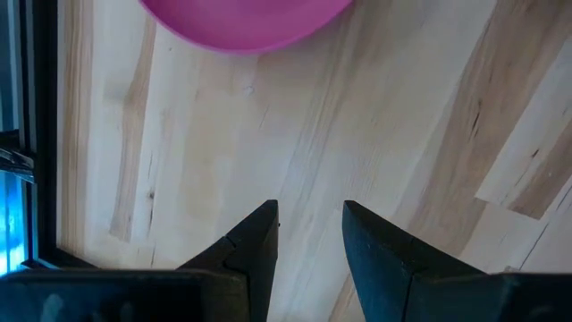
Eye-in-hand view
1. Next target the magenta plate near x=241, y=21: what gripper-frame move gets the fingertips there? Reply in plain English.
Relative to the gripper's fingertips, the magenta plate near x=241, y=21 is positioned 4.3 centimetres left, 7.9 centimetres up and 12.4 centimetres forward.
